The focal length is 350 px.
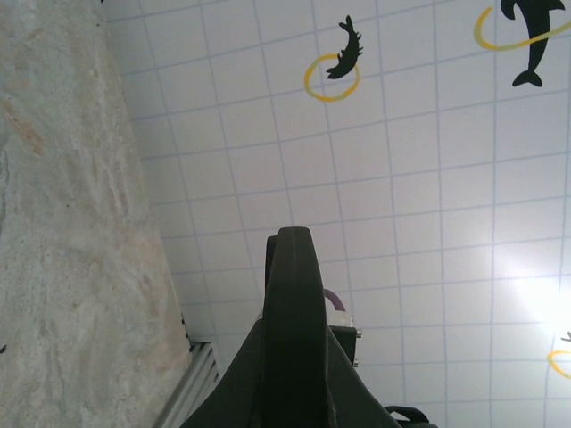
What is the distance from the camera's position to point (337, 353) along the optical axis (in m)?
0.071

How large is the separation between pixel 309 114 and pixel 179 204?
0.888 feet

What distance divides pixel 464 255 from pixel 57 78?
61.1 centimetres

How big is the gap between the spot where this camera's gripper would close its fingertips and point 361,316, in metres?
0.567

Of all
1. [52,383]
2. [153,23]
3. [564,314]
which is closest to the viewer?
[52,383]

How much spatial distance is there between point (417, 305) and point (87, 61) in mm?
613

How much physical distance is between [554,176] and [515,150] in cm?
7.1

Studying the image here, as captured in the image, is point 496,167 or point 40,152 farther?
point 496,167

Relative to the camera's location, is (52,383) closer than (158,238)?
Yes

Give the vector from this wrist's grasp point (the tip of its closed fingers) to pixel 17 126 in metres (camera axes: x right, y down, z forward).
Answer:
(-0.255, -0.118, 0.232)

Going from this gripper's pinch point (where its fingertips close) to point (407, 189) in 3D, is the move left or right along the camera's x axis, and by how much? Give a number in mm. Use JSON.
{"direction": "right", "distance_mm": 191}

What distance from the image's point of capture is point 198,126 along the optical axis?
1.858 ft

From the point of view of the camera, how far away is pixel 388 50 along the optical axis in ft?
1.616

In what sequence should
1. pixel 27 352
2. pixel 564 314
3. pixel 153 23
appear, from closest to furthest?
pixel 27 352 < pixel 153 23 < pixel 564 314

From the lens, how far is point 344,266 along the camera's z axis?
60.1 centimetres

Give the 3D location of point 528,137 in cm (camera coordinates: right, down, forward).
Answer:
(35.2, -11.2, 49.8)

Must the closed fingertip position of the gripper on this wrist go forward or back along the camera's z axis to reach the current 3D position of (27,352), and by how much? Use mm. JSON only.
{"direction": "forward", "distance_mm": 219}

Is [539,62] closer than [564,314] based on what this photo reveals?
Yes

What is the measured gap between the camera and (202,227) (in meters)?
0.619

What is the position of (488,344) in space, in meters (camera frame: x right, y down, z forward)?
(0.356, 0.225, 0.604)

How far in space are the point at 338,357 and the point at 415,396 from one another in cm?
71.0

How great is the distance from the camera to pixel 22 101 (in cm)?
33.6

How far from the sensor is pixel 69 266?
1.215 feet

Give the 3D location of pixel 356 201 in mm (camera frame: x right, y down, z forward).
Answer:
(116, -24, 564)

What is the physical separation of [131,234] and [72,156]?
0.434 ft

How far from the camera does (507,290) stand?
1.872 ft

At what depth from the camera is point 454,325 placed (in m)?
0.604
